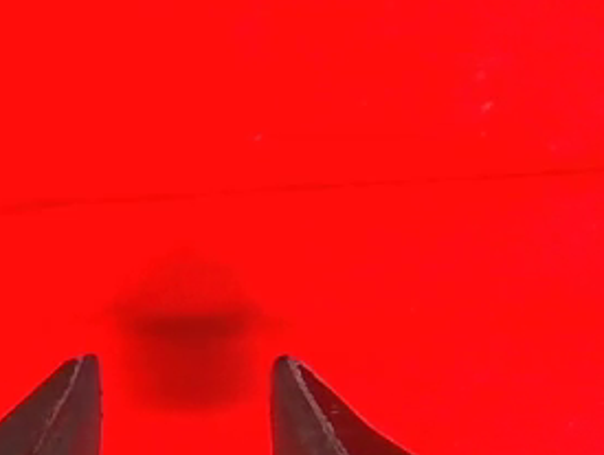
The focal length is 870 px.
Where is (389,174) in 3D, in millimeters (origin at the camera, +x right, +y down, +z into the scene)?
(16, -10, 169)

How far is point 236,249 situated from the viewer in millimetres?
165

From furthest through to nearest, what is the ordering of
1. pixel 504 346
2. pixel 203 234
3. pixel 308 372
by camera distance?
1. pixel 504 346
2. pixel 203 234
3. pixel 308 372

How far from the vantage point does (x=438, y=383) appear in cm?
18.2

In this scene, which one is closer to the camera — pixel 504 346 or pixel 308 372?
pixel 308 372

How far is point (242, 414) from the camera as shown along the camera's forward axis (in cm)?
17.6

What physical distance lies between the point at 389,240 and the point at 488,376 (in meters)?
0.039

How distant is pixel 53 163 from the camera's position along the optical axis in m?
0.154

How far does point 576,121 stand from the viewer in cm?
17.3

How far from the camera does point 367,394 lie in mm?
179

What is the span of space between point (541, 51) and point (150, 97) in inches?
2.86

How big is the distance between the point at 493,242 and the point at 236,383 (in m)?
0.058

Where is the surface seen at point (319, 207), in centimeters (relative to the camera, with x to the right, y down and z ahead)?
(0.3, -0.4, 16.6)

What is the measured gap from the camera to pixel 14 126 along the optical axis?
0.151m

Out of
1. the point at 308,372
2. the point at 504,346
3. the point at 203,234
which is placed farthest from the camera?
the point at 504,346

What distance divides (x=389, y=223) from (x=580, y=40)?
0.048 metres

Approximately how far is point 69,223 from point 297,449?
0.068 m

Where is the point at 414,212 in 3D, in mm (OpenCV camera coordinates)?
(21, -3, 170)

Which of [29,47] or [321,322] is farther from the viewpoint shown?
[321,322]

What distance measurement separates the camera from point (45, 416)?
108 millimetres

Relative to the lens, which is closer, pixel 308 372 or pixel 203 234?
pixel 308 372

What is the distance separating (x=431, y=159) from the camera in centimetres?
17.0

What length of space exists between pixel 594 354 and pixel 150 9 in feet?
0.375
